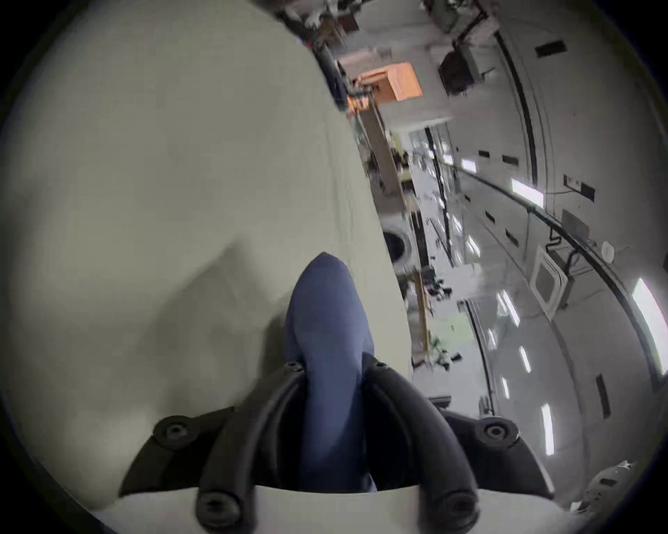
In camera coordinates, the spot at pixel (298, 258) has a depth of 22.9 cm.
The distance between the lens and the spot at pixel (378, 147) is 131.5 cm.
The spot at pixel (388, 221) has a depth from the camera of 157.3 cm.
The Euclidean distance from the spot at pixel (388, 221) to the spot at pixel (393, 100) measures 535.4 cm.
